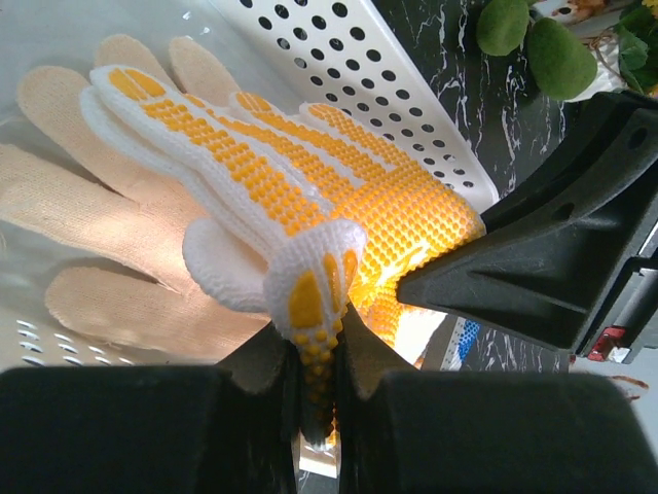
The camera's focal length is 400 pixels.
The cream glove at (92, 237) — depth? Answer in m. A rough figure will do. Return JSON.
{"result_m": 0.18}
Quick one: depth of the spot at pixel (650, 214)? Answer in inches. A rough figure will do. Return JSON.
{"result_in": 5}
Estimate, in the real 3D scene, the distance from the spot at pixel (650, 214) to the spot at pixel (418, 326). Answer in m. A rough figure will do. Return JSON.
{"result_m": 0.10}
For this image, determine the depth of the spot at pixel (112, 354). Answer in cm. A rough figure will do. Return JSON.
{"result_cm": 19}
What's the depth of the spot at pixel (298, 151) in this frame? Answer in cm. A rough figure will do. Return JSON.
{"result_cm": 15}
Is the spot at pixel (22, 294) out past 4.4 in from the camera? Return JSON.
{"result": true}
